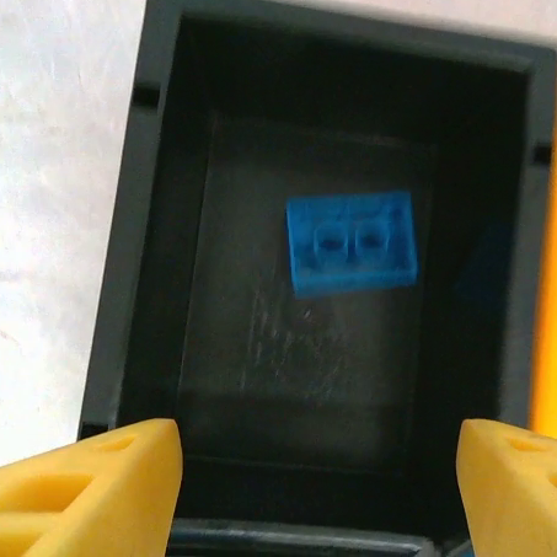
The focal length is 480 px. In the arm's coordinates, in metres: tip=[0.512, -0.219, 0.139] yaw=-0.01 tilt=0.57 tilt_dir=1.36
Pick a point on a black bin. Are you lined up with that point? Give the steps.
Black bin: at (319, 408)
Going straight down, the gripper lands at: (284, 374)
Gap right in the image ≈ 0.014 m
Gap up in the image ≈ -0.015 m
Image right, in the arm's axes = (cos(yaw), sin(yaw)) = (cos(-0.01), sin(-0.01)) = (1.000, -0.010)
Image up, in the arm's axes = (-sin(yaw), cos(yaw)) = (0.010, 1.000)
Move = gap right * image right + gap up * image up = 0.014 * (1.000, -0.010) + (-0.015) * (0.010, 1.000) = (0.014, -0.015) m
Goal = tip + move = (0.512, -0.219) + (0.014, -0.015) = (0.526, -0.234) m
Length of the move = sqrt(0.014^2 + (-0.015)^2) = 0.021 m
Lined up (within 0.02 m)? 0.021 >= 0.02, so no
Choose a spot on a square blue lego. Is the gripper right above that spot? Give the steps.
Square blue lego: at (349, 240)
Going straight down, the gripper lands at: (284, 374)
Gap right in the image ≈ 0.025 m
Gap up in the image ≈ 0.055 m
Image right, in the arm's axes = (cos(yaw), sin(yaw)) = (cos(-0.01), sin(-0.01)) = (1.000, -0.010)
Image up, in the arm's axes = (-sin(yaw), cos(yaw)) = (0.010, 1.000)
Move = gap right * image right + gap up * image up = 0.025 * (1.000, -0.010) + 0.055 * (0.010, 1.000) = (0.026, 0.055) m
Goal = tip + move = (0.512, -0.219) + (0.026, 0.055) = (0.538, -0.164) m
Length of the move = sqrt(0.026^2 + 0.055^2) = 0.061 m
Lined up (within 0.02 m)? 0.061 >= 0.02, so no
